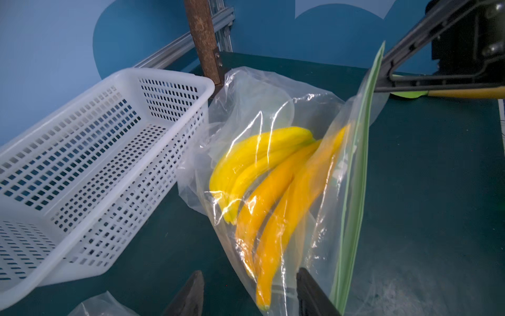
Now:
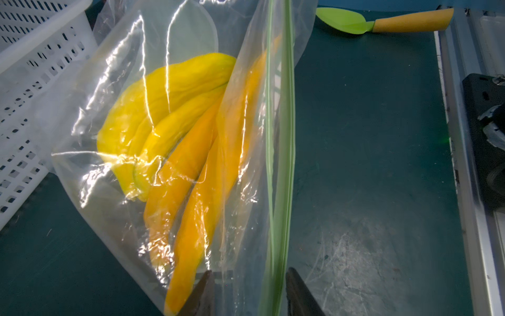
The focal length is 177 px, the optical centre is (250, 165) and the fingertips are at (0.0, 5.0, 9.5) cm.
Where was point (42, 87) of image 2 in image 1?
[182, 146]
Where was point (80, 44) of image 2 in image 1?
[202, 119]
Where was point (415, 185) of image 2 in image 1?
[470, 247]
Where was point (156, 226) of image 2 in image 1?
[246, 240]
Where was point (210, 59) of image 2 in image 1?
[291, 131]
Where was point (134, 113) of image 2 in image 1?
[233, 164]
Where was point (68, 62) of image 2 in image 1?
[196, 131]
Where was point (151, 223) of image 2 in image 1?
[242, 240]
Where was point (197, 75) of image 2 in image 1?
[279, 141]
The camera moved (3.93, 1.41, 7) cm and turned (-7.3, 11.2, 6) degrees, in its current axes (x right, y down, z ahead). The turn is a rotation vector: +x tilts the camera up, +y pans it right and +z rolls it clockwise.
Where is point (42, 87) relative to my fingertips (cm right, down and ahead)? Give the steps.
In image 1: (182, 146)
Lens distortion: small
Corrected for the turn = (182, 146) rotated by (7.3, -11.2, -6) degrees = (133, 130)
Parallax in x = 133 - 42 = 91 px
Pixels from centre = 133 - 250 = -117 px
Depth = (focal length * move right - pixels from centre * move ahead) / parallax = (177 * 3.93 - (-117) * 7) / 91 = (695.61 - (-819)) / 91 = 1514.61 / 91 = 16.6 cm
Right of the camera: about -19.5 cm
Down from the camera: about -7.0 cm
From the fingertips = (right, down, depth) - fingertips = (-19.5, -7.0, 16.6) - (0.0, 5.0, 9.5) = (-19.5, -12.0, 7.1) cm
Would closing now pinch that exact spot? no
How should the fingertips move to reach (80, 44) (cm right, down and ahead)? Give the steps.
In image 1: (202, 119)
Lens distortion: small
Corrected for the turn = (202, 119) rotated by (7.3, -11.2, -6) degrees = (153, 97)
Parallax in x = 153 - 80 = 73 px
Pixels from centre = 153 - 250 = -97 px
Depth = (focal length * move right - pixels from centre * move ahead) / parallax = (177 * 3.93 - (-97) * 7) / 73 = (695.61 - (-679)) / 73 = 1374.61 / 73 = 18.8 cm
Right of the camera: about -18.1 cm
Down from the camera: about -12.1 cm
From the fingertips = (right, down, depth) - fingertips = (-18.1, -12.1, 18.8) - (0.0, 5.0, 9.5) = (-18.1, -17.1, 9.3) cm
Would closing now pinch that exact spot? no
